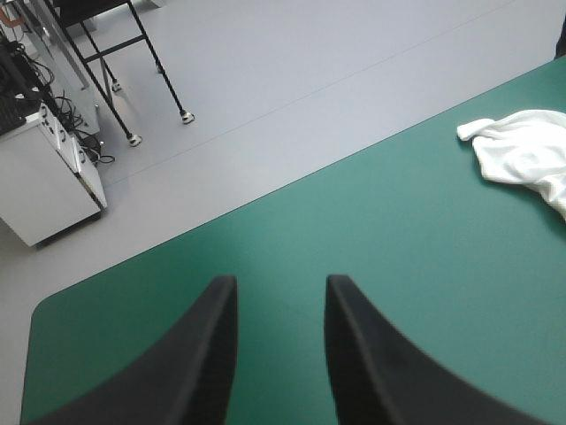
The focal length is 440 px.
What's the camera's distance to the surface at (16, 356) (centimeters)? 172.7 centimeters.
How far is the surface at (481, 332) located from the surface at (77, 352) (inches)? It's about 22.5 inches.
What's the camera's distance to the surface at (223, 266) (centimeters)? It's 72.0 centimeters away.
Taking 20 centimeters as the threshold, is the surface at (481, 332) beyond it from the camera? Yes
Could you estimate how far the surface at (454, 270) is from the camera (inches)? The surface at (454, 270) sits about 23.5 inches away.
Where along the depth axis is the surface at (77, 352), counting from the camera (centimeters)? Around 67.0 centimeters.
